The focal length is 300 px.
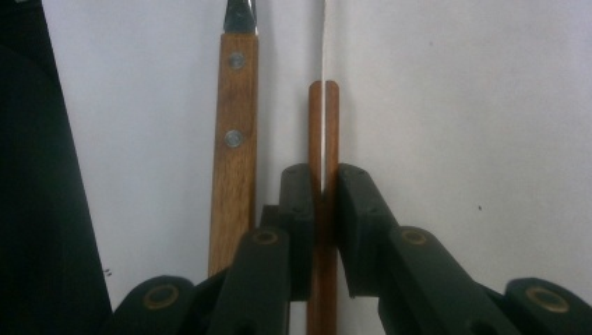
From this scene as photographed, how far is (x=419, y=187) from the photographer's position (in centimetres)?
11.3

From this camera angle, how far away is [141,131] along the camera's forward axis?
0.12 m

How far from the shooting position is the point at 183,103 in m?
0.12

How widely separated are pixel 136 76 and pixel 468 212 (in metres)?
0.14

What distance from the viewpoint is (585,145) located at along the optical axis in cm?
11.1

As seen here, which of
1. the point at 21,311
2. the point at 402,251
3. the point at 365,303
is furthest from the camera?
the point at 21,311

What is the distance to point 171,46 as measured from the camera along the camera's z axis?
119 millimetres

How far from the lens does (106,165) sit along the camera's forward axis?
0.386 ft

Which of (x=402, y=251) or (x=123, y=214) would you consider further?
(x=123, y=214)

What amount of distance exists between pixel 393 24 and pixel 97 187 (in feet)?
0.43

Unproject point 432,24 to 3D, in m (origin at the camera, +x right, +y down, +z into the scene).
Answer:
(0.052, -0.055, 0.116)

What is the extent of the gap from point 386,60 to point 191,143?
3.18 inches

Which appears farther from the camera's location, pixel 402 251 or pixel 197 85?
pixel 197 85

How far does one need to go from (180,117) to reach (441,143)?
0.328ft

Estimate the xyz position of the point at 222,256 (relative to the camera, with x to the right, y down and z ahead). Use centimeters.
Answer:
(-2.5, 3.0, 10.2)

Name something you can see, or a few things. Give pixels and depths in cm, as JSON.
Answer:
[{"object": "knife handle", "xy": [323, 126], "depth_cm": 9.3}]

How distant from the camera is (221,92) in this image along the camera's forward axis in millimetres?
104

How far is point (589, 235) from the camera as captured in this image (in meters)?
0.11
